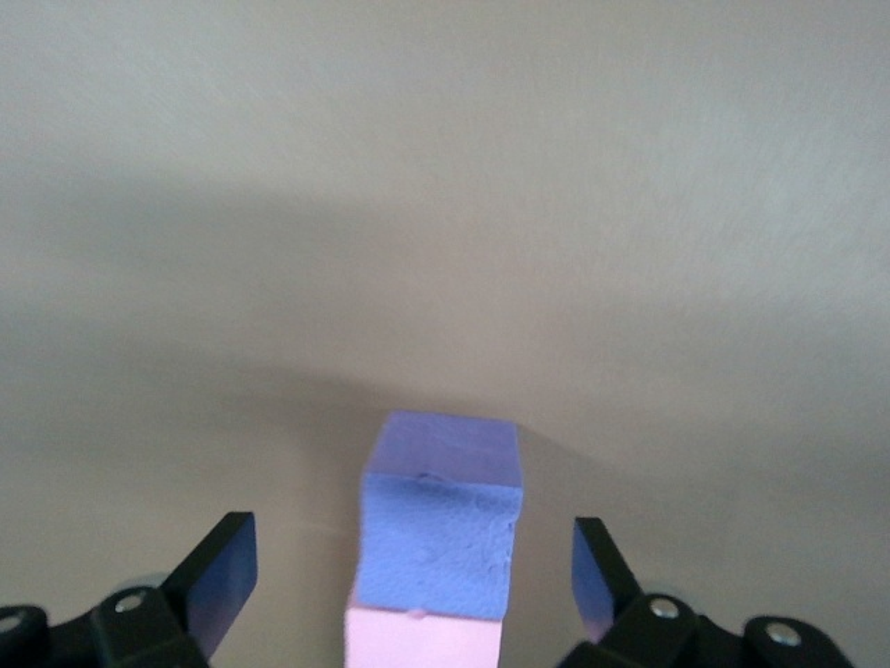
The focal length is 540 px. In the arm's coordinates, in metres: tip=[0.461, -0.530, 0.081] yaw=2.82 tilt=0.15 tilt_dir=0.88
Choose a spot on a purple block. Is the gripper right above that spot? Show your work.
Purple block: at (441, 518)
Where the gripper would land: (421, 510)
Gap right in the picture ≈ 0.007 m
Gap up in the picture ≈ -0.003 m
Picture right, in the arm's axes = (cos(yaw), sin(yaw)) = (cos(2.82), sin(2.82)) = (-0.949, 0.316)
Picture up, in the arm's axes = (-sin(yaw), cos(yaw)) = (-0.316, -0.949)
Move = gap right × picture right + gap up × picture up = 0.007 × (-0.949, 0.316) + (-0.003) × (-0.316, -0.949) = (-0.006, 0.005) m
Target = tip + move = (0.461, -0.530) + (-0.006, 0.005) = (0.455, -0.525) m
Distance to move = √((-0.006)² + 0.005²) = 0.008 m
Lined up (within 0.02 m)? 0.008 < 0.02, so yes
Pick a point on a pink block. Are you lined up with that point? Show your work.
Pink block: at (422, 643)
Where the gripper would land: (421, 510)
Gap right in the picture ≈ -0.002 m
Gap up in the picture ≈ -0.054 m
Picture right, in the arm's axes = (cos(yaw), sin(yaw)) = (cos(2.82), sin(2.82)) = (-0.949, 0.316)
Picture up, in the arm's axes = (-sin(yaw), cos(yaw)) = (-0.316, -0.949)
Move = gap right × picture right + gap up × picture up = -0.002 × (-0.949, 0.316) + (-0.054) × (-0.316, -0.949) = (0.019, 0.051) m
Target = tip + move = (0.461, -0.530) + (0.019, 0.051) = (0.480, -0.479) m
Distance to move = √(0.019² + 0.051²) = 0.054 m
Lined up (within 0.02 m)? 0.054 ≥ 0.02, so no
